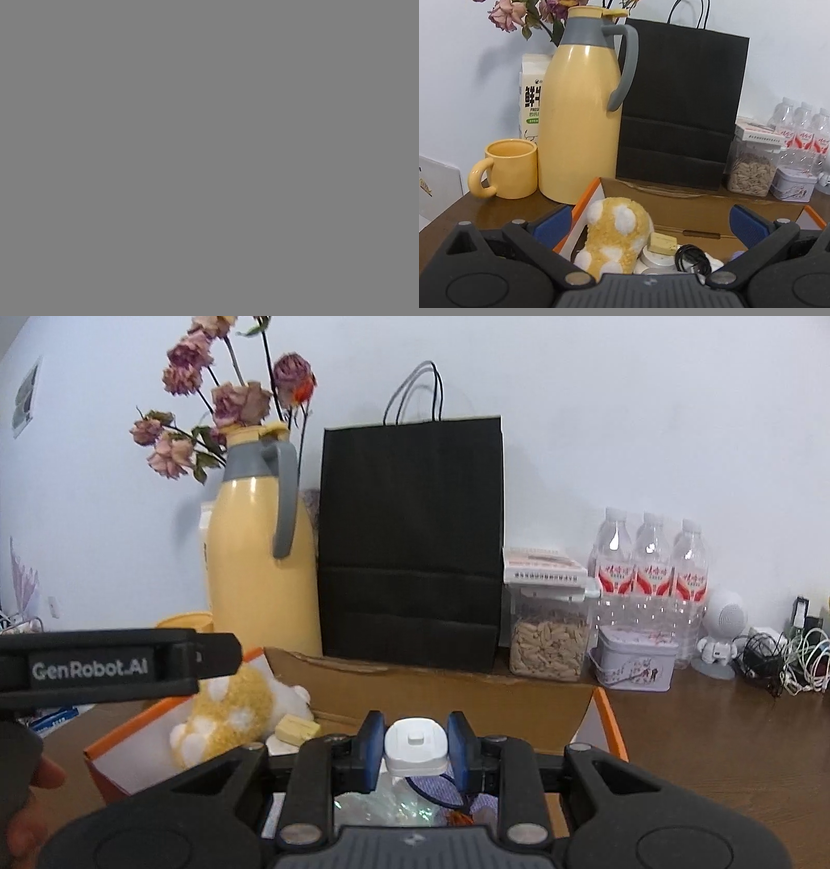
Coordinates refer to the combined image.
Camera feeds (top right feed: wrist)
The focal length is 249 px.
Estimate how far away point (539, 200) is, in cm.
37.5
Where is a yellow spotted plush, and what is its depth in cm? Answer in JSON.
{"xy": [616, 237], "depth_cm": 21.1}
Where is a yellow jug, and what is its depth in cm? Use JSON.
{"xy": [583, 123], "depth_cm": 35.0}
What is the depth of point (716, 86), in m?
0.47
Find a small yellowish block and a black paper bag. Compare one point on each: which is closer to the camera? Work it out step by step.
Small yellowish block: at (662, 242), depth ≈ 25.6 cm
Black paper bag: at (679, 109), depth ≈ 48.9 cm
Comparison: 25.6 < 48.9
Closer: small yellowish block
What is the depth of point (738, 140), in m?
0.49
